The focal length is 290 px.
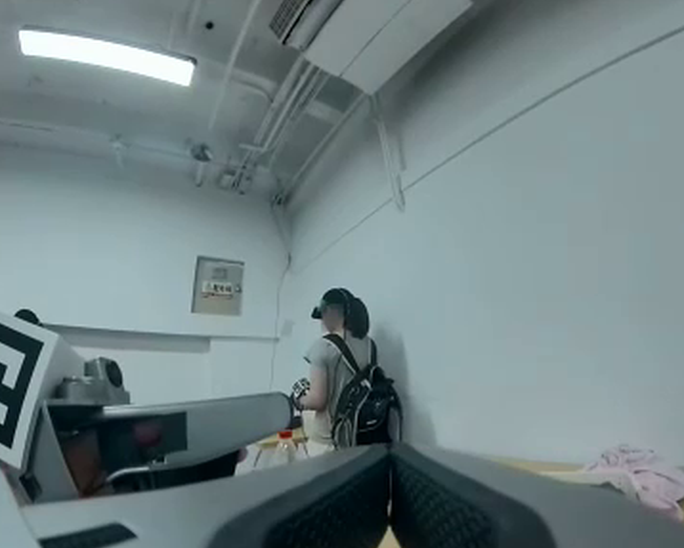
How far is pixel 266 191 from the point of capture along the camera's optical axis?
11.046 ft

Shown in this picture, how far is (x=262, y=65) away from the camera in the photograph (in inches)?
80.95

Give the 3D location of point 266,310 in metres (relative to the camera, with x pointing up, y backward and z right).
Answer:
(-0.378, -3.061, -0.806)

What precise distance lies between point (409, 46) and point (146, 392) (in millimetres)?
3379

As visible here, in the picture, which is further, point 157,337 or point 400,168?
point 157,337

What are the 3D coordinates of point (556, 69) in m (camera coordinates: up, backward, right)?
(0.938, -0.929, 0.901)

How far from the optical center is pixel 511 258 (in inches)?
41.52

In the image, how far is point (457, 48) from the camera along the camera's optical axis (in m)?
1.515

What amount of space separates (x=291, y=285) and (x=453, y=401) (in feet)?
7.369

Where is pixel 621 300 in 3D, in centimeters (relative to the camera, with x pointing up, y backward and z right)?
(-6.9, -66.5, 88.5)

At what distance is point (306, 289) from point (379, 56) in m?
1.990

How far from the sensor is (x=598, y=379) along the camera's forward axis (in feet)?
2.254

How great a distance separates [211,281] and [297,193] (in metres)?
1.304

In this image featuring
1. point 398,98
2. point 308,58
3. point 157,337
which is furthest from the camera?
point 157,337

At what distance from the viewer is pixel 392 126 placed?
6.598ft

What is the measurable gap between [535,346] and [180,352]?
2.884m

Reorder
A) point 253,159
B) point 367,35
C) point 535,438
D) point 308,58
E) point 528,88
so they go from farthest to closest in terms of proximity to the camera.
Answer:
point 253,159 > point 308,58 > point 367,35 > point 528,88 > point 535,438

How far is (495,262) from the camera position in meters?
1.116

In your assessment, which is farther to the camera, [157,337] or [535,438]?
[157,337]

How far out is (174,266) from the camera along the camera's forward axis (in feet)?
8.898

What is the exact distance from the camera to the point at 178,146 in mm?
2606

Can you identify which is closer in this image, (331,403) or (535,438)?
(535,438)

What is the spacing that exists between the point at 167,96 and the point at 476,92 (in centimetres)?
238.3
